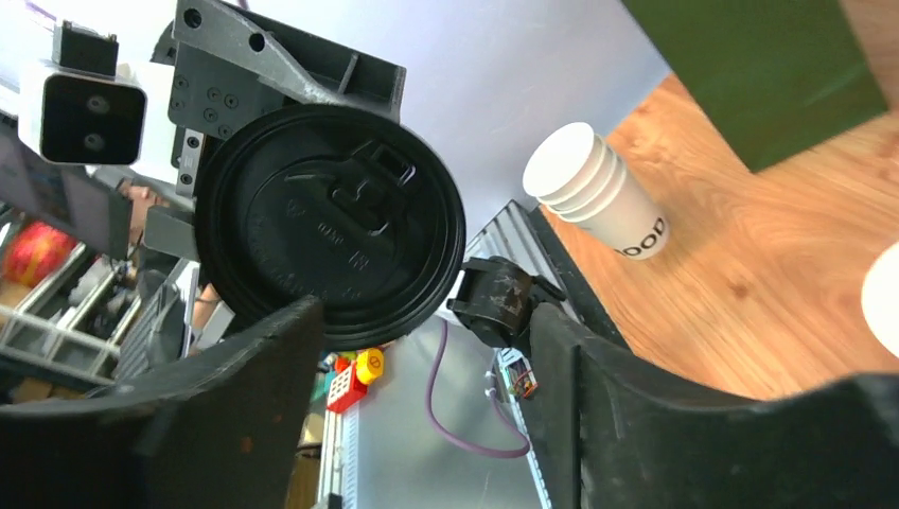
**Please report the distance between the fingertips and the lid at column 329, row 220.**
~49 millimeters

